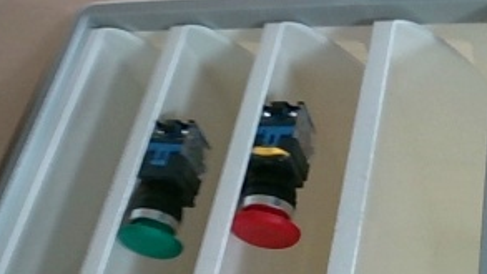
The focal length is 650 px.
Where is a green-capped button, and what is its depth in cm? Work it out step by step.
Pixel: (157, 206)
Endpoints: (144, 256), (190, 119)
Apparent span = √((190 - 144)² + (256 - 119)²) = 145 px
Actual span ≈ 8.4 cm
Depth = focal length · actual span / apparent span = 650 · 8.4 / 145 = 37.7 cm
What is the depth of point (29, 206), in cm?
39.3
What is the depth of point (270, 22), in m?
0.398
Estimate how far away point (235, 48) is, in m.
0.419
